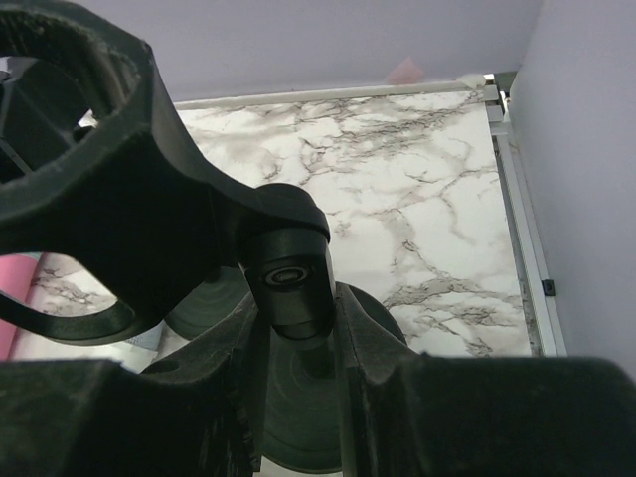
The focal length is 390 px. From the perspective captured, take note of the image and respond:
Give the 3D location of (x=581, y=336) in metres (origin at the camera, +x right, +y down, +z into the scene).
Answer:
(0.197, 0.072, 0.291)

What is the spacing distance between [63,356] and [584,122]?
463mm

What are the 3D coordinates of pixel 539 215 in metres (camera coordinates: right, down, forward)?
(0.197, -0.024, 0.349)

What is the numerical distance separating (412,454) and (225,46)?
43.8cm

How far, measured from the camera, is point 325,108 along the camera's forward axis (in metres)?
0.421

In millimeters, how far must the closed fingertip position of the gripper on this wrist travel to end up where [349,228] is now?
209

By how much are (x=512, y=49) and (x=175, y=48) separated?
344mm

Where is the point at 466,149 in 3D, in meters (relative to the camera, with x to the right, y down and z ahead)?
(0.140, -0.089, 0.374)

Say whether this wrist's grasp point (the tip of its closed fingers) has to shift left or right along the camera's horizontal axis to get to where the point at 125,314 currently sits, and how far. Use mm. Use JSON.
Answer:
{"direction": "left", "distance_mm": 32}

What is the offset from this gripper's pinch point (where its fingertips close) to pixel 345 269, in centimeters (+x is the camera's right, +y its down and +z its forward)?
(2.7, 0.5, 18.7)

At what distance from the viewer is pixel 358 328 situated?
97mm

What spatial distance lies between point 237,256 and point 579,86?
1.042 ft

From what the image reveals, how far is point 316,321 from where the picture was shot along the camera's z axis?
11.9cm

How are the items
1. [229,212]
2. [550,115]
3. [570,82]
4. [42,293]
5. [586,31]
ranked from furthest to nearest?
[42,293] > [550,115] > [570,82] > [586,31] > [229,212]

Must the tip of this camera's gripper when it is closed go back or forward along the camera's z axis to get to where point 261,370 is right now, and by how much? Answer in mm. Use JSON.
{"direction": "back", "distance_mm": 44}

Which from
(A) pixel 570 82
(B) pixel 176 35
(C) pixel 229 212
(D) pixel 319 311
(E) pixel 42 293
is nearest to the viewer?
(C) pixel 229 212

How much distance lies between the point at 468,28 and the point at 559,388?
42.2 cm

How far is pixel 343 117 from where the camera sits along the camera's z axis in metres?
0.412

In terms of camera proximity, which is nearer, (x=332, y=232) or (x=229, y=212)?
(x=229, y=212)

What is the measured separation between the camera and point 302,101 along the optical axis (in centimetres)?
42.9

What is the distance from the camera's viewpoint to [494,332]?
298 mm

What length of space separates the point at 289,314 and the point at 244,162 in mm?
317

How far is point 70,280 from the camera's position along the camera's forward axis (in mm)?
367

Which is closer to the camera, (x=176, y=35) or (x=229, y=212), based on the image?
(x=229, y=212)

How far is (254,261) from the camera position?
89 mm

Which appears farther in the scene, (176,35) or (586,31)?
(176,35)

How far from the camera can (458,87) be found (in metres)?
0.416
